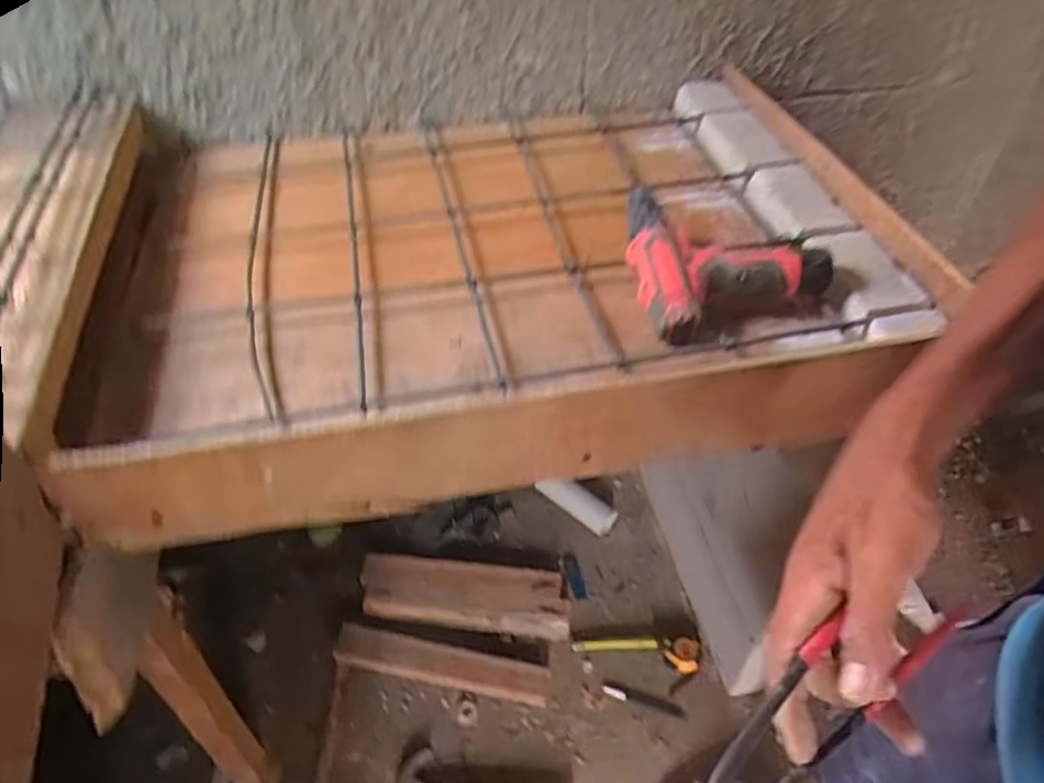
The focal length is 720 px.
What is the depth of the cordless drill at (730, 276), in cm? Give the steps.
Endpoints: (627, 208), (833, 280)
Real size ~ 22.1 cm
Apparent size = sqrt((833 - 627)**2 + (280 - 208)**2) = 218 px
Distance = focal length * real size / apparent size = 720 * 22.1 / 218 = 73.0 cm
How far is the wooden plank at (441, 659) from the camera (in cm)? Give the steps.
Endpoints: (337, 641), (551, 690)
Real size ~ 38.6 cm
Apparent size = sqrt((551 - 337)**2 + (690 - 641)**2) = 220 px
Distance = focal length * real size / apparent size = 720 * 38.6 / 220 = 126.3 cm
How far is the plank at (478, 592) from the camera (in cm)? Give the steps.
Endpoints: (360, 581), (570, 608)
Real size ~ 39.9 cm
Apparent size = sqrt((570 - 360)**2 + (608 - 581)**2) = 212 px
Distance = focal length * real size / apparent size = 720 * 39.9 / 212 = 135.5 cm
